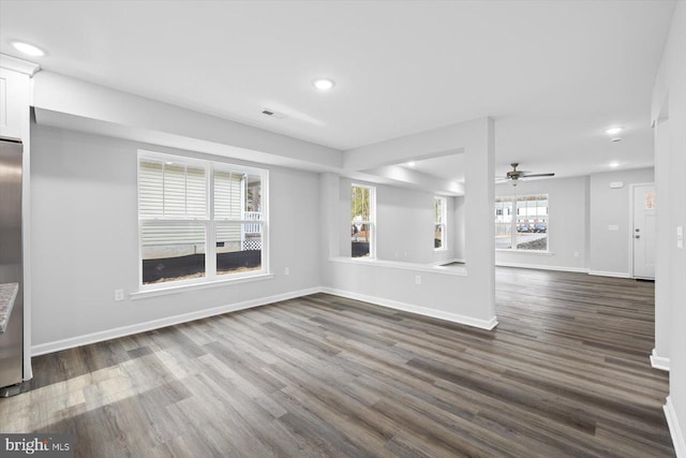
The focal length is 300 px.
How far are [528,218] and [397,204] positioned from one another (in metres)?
4.21

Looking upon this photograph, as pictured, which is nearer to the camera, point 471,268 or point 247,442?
point 247,442

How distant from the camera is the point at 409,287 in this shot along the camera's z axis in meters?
4.44

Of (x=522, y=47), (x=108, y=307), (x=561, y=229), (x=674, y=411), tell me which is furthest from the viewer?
(x=561, y=229)

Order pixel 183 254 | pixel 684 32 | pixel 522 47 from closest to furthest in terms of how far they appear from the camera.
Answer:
1. pixel 684 32
2. pixel 522 47
3. pixel 183 254

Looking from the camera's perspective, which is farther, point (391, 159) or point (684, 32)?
point (391, 159)

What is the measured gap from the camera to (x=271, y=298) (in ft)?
16.3

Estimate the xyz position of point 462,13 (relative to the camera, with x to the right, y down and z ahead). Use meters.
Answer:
(0.74, -1.33, 1.88)

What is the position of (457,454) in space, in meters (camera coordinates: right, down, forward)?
(0.63, 1.25, 1.69)

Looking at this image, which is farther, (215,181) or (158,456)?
(215,181)

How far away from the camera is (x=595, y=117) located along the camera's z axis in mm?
3711

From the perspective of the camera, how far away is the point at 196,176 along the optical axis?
4230 mm

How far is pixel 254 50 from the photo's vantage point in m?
2.29

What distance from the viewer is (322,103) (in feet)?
10.8

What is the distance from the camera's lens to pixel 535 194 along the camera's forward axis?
342 inches

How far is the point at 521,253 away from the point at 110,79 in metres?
9.79

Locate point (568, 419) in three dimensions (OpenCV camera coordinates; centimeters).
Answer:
(147, 124, 198)

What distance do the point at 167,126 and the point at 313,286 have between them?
11.4 ft

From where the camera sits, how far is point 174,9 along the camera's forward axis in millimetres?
1855

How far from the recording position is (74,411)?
2090 millimetres

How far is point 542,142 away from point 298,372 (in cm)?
488

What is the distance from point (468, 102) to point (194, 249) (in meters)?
3.92

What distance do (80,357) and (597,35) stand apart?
5047 millimetres
